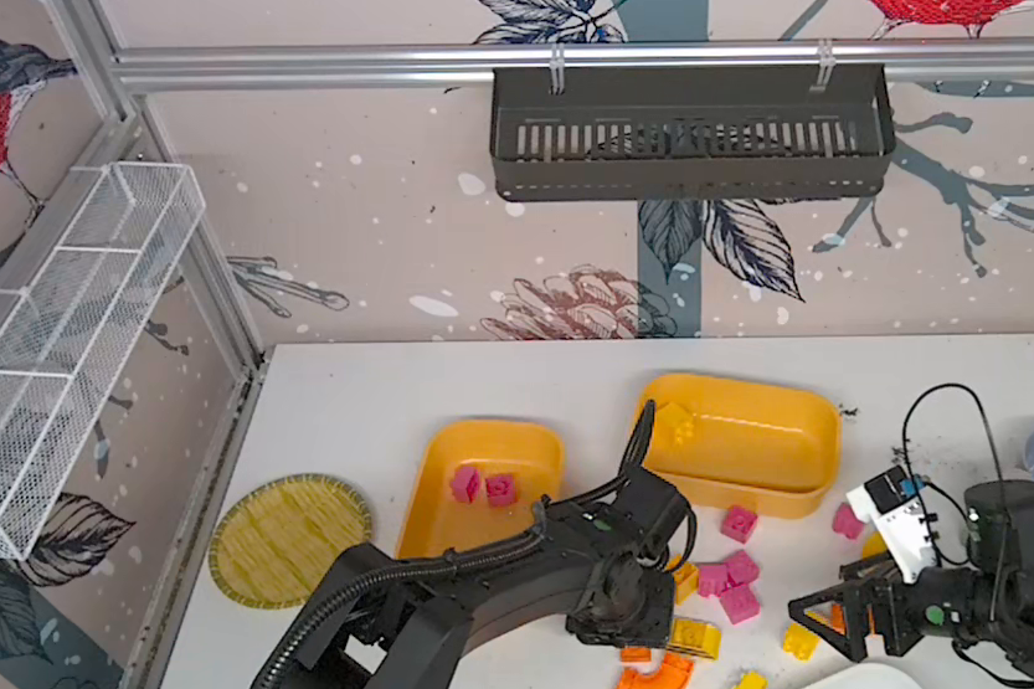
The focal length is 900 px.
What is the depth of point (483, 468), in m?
1.110
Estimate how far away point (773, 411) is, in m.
1.149
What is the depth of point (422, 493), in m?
1.027
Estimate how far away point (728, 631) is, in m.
0.971
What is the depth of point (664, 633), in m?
0.857
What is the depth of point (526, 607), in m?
0.629
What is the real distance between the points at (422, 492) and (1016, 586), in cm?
63.9
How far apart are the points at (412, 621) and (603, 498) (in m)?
0.307
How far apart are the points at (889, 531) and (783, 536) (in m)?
0.286
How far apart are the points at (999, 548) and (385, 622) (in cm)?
45.0
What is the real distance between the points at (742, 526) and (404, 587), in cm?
55.5
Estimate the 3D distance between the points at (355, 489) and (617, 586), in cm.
48.7
